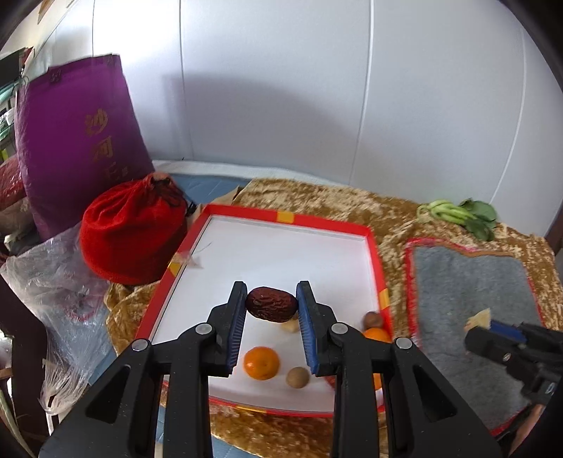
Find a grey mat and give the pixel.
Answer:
(472, 303)

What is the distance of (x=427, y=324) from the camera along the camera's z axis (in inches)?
8.40

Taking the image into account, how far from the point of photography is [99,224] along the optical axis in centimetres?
21.1

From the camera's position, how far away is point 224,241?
31.2 centimetres

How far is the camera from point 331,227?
0.329 meters

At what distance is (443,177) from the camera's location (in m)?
0.354

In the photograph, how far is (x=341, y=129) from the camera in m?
0.377

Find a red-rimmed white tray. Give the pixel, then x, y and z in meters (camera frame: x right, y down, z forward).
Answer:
(282, 215), at (0.017, -0.023, 0.330)

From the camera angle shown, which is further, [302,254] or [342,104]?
[342,104]

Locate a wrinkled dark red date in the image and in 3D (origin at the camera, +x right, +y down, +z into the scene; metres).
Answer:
(271, 304), at (0.000, 0.038, 0.109)

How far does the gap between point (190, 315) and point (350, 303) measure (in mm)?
192

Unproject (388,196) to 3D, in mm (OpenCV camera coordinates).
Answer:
(263, -77, 430)

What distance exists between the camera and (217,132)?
0.455 metres

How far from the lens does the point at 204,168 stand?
0.477 meters

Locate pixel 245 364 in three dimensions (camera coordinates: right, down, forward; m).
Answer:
(-0.023, 0.121, 0.169)

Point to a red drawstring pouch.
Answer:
[134,233]

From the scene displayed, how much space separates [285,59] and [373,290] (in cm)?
41.6

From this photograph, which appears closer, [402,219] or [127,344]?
[127,344]

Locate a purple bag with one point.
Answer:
(77,141)

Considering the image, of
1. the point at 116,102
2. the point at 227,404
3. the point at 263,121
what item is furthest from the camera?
the point at 263,121

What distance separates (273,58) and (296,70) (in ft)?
0.168

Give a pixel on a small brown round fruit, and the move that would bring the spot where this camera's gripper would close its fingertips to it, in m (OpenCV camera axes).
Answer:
[297, 378], offset (0.025, 0.100, 0.034)

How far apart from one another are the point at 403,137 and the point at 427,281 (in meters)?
0.273
